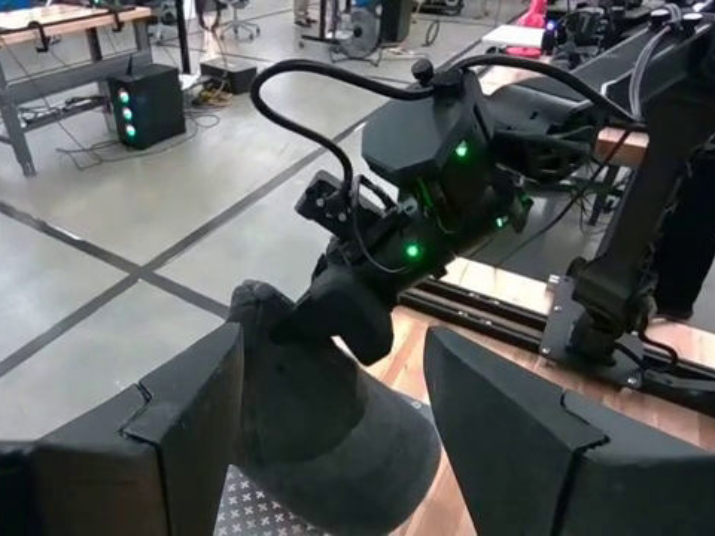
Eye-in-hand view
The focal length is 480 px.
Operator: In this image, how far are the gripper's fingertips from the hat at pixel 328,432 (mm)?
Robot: 299 millimetres.
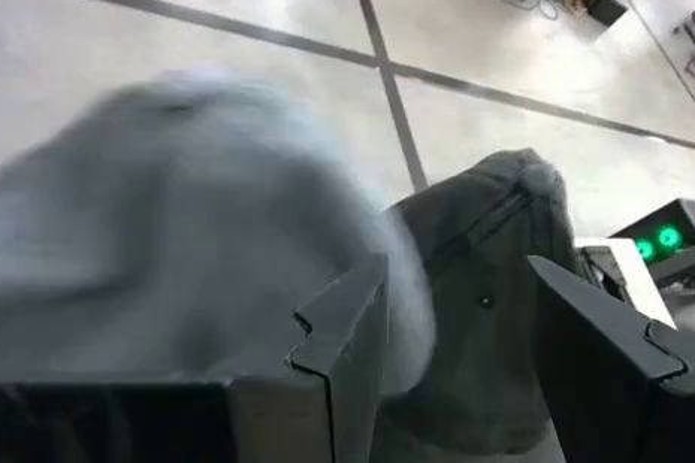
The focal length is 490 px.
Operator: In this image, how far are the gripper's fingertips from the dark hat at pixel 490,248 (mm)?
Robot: 142 millimetres.
